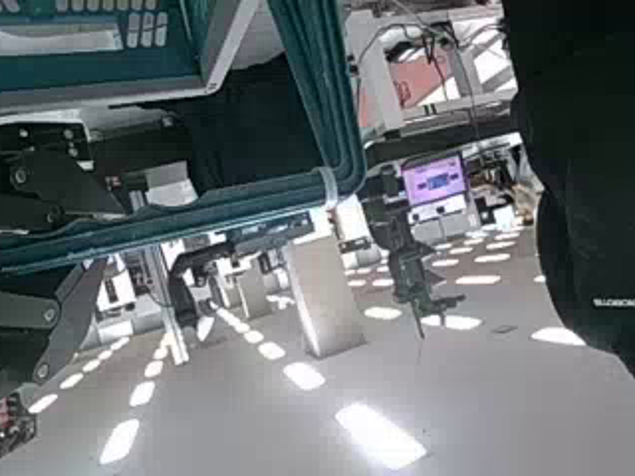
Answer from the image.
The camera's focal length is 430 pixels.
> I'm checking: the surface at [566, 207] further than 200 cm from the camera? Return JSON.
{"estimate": false}
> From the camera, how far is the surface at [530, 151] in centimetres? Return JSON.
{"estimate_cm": 101.0}
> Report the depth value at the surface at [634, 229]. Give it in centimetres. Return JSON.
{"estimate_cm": 85.6}
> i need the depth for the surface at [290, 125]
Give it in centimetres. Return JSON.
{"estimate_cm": 219.2}
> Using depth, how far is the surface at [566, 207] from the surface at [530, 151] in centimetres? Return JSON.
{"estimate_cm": 14.9}
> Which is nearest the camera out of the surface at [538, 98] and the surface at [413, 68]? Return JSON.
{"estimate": "surface at [538, 98]"}
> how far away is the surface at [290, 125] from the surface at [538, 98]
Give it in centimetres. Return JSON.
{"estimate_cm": 141.4}
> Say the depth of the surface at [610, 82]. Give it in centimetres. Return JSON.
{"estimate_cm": 83.7}
